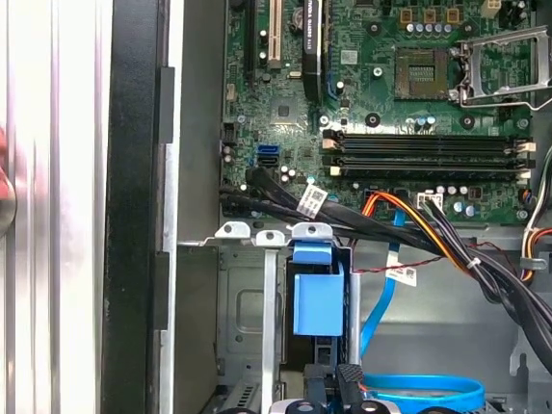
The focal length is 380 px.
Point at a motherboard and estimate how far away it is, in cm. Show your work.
Position in the image: (343, 89)
Edge pixels: (223, 112), (531, 112)
Apparent size = 531 − 223 = 308 px
Actual size ≈ 24.7 cm
Distance = focal length × actual size / apparent size = 380 × 24.7 / 308 = 30.5 cm
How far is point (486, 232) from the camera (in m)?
0.312
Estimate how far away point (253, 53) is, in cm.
30.7
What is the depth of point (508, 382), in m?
0.317
